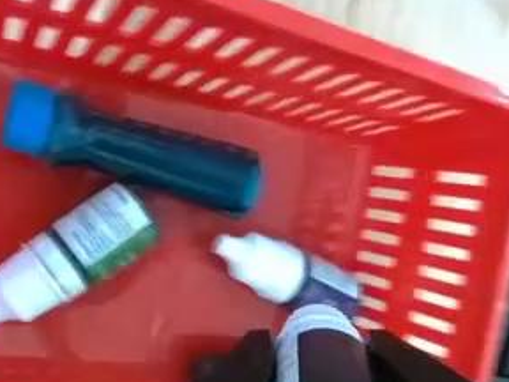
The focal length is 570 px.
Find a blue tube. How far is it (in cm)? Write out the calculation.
Location: (205, 170)
Edges: (8, 112), (260, 190)
Apparent size = √((260 − 8)² + (190 − 112)²) = 264 px
Actual size ≈ 6.3 cm
Distance = focal length × actual size ÷ apparent size = 570 × 6.3 ÷ 264 = 13.6 cm
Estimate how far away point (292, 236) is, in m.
0.18
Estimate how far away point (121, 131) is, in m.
0.14
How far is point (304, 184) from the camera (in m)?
0.18
